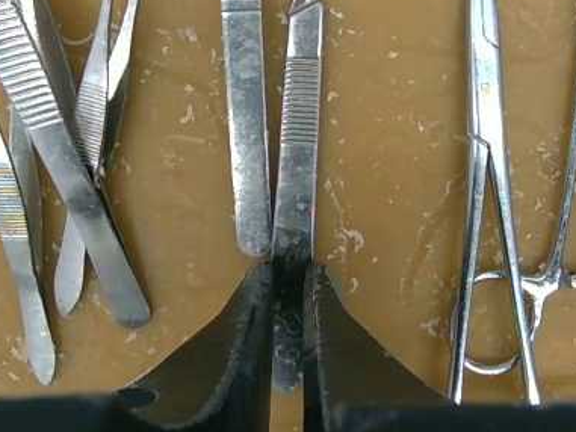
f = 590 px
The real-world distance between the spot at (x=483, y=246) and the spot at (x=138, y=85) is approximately 9.4 centimetres.
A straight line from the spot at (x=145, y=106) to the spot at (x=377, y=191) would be 6.0 centimetres long.
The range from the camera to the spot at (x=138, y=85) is 14.4 centimetres.
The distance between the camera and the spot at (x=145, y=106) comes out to 14.5 centimetres.
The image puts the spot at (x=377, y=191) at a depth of 14.5 centimetres.
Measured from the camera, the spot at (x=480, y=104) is 13.5 centimetres away.
